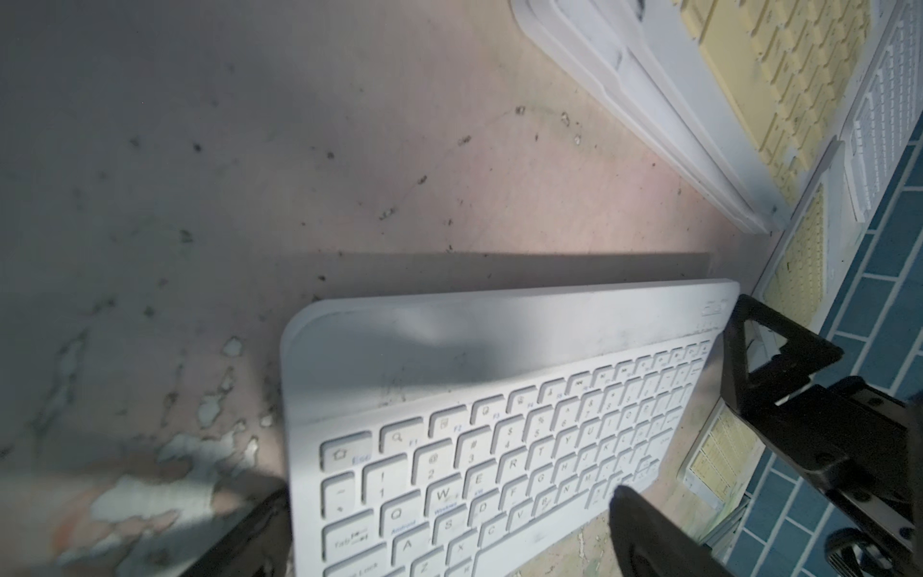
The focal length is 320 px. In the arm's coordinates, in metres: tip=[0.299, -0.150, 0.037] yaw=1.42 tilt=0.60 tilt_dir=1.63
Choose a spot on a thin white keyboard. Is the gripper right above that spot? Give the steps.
Thin white keyboard: at (440, 483)
Spot straight below the gripper: (420, 448)
Gap right in the image: about 0.008 m
Gap up in the image: about -0.018 m
Image right, in the arm's axes = (cos(yaw), sin(yaw)) = (cos(1.42), sin(1.42)) = (0.150, 0.989)
Image up, in the arm's axes = (-sin(yaw), cos(yaw)) = (-0.989, 0.150)
Move = gap right * image right + gap up * image up = 0.008 * (0.150, 0.989) + (-0.018) * (-0.989, 0.150) = (0.019, 0.005) m
Goal = tip + move = (0.299, -0.150) + (0.019, 0.005) = (0.318, -0.145) m
Length of the move = sqrt(0.019^2 + 0.005^2) = 0.01965 m
Lined up (within 0.02 m)? 0.01965 < 0.02, so yes
